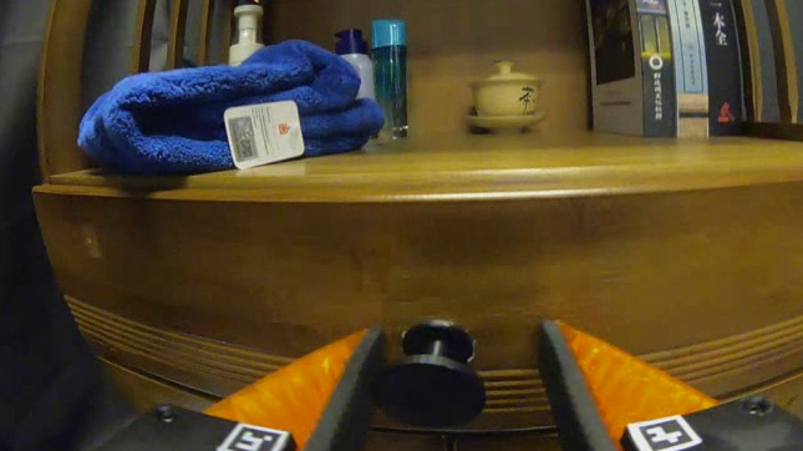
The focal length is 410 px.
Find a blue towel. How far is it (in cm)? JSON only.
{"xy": [154, 122], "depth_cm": 14.9}
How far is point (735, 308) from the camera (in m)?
0.156
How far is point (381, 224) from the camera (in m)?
0.156
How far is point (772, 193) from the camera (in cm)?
15.1
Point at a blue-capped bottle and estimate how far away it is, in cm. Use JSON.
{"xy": [386, 26], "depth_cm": 40.3}
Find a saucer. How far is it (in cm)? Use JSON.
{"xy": [497, 122], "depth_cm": 42.8}
